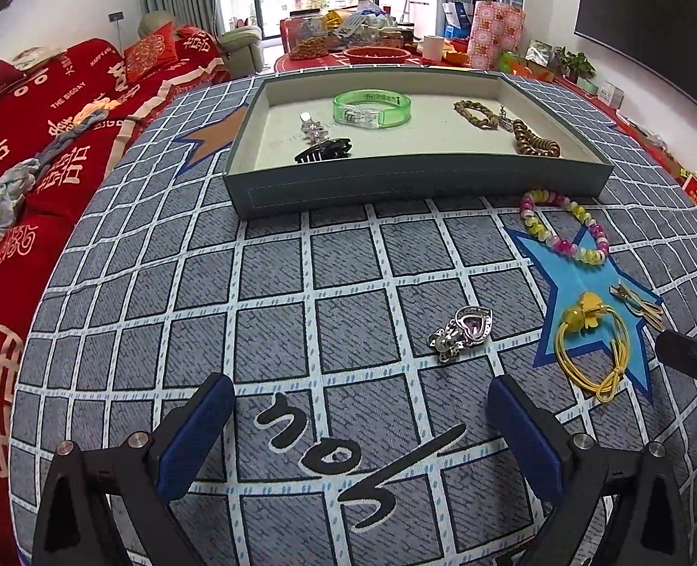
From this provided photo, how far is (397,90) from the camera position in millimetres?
297

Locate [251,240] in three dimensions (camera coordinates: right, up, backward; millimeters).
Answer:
(-57, 25, -171)

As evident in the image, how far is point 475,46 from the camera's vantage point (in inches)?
68.41

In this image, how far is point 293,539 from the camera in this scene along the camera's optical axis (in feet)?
0.270

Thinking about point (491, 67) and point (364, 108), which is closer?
point (364, 108)

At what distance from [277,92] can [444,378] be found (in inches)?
12.86

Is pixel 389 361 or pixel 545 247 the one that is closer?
pixel 389 361

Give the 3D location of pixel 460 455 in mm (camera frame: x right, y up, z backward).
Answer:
(43, -67, -99)

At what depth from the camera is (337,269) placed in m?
0.155

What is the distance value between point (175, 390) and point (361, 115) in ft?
0.799

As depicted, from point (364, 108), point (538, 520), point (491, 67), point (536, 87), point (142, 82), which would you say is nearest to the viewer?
point (538, 520)

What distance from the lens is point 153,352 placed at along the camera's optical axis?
13.1cm

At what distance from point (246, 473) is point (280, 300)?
82 mm

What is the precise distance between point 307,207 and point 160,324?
0.358 feet

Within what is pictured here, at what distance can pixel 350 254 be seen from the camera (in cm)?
16.0

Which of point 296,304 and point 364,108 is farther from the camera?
point 364,108

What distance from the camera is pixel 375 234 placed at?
0.168 metres

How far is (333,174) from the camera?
16.0cm

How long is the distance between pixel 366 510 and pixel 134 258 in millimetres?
203

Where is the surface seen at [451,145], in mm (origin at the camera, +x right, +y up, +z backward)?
(83, 114, -221)

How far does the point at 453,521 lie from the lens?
0.271ft

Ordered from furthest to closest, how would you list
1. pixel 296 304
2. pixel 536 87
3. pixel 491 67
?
1. pixel 491 67
2. pixel 536 87
3. pixel 296 304

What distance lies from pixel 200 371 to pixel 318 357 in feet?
0.187
